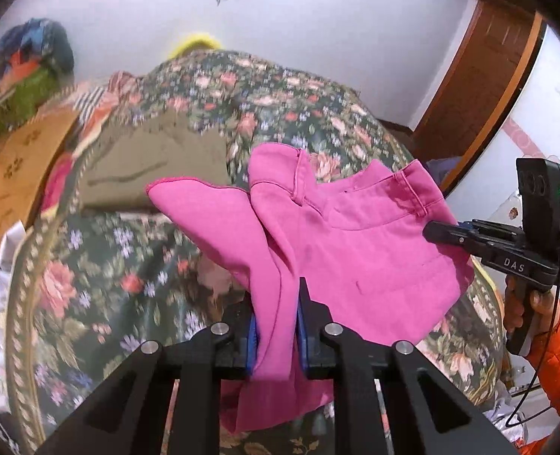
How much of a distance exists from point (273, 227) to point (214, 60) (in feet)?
2.194

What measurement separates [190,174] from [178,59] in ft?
1.935

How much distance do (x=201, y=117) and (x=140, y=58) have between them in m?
1.178

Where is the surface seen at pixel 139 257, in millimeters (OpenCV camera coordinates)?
(-137, 30, 195)

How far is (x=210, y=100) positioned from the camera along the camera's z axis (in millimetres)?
464

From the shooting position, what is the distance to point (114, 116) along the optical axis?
0.416m

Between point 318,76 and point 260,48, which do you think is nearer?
point 318,76

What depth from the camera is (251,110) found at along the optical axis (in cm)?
37.6

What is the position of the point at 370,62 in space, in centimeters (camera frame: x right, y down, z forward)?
(72.9, -130.8, 138.9)

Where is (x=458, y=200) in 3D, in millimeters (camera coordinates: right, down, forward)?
(1134, -171, 1138)

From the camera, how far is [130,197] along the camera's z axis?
0.229m

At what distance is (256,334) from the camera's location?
8.4cm

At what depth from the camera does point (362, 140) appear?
1.454 ft

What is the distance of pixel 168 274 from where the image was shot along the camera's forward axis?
0.697 ft

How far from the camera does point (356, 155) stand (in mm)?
409

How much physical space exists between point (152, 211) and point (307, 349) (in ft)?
0.852

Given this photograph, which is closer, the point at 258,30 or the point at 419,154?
the point at 258,30

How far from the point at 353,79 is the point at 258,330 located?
197.1 centimetres

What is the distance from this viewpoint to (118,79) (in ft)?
1.946

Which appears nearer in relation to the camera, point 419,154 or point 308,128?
point 308,128

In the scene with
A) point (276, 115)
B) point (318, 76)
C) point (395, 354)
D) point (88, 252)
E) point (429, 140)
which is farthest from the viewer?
point (429, 140)

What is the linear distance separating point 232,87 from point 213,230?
1.749 feet

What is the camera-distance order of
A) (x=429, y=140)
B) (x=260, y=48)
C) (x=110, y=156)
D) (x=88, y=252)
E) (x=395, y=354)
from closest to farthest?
(x=395, y=354) → (x=88, y=252) → (x=110, y=156) → (x=260, y=48) → (x=429, y=140)
